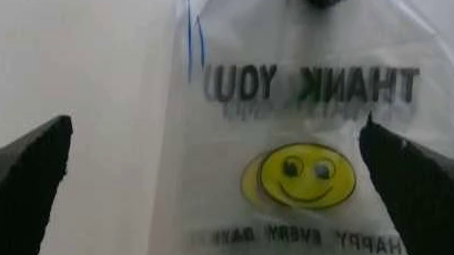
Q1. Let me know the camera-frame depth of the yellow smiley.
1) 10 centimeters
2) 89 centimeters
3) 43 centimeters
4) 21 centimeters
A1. 3) 43 centimeters

